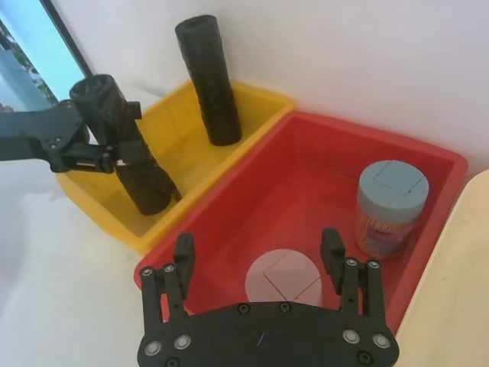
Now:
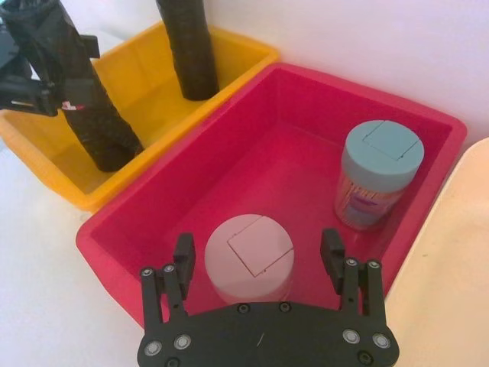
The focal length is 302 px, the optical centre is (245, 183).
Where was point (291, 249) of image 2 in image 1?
[318, 278]
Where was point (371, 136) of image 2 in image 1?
[381, 175]
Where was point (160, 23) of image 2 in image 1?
[189, 81]
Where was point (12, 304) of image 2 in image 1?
[72, 337]
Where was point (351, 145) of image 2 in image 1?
[363, 184]
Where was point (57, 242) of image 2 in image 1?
[108, 280]
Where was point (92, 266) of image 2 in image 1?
hidden
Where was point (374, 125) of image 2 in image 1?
[383, 165]
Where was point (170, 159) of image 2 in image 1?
[208, 203]
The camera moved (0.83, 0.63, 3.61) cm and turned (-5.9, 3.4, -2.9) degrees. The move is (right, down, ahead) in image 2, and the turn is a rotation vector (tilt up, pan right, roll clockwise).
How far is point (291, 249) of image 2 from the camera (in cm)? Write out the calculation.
In image 1: (318, 278)
Lens distortion: small
Without the rotation = (318, 278) rotated by (5.9, -3.4, 2.9) degrees = (294, 247)
Parallax in x = 294 - 291 = 3 px, too small to triangulate
Depth ≈ 16.4 cm
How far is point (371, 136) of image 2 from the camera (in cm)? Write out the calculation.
In image 1: (381, 175)
Lens distortion: small
Without the rotation = (381, 175) rotated by (5.9, -3.4, 2.9) degrees = (362, 151)
Parallax in y = 151 - 136 = 15 px
Pixels from centre = 151 - 183 = -32 px
Depth = (focal length * move down - pixels from centre * move ahead) / parallax = (302 * 0.63 - (-32) * 3.61) / 15 = (190.26 - (-115.52)) / 15 = 305.78 / 15 = 20.4 cm
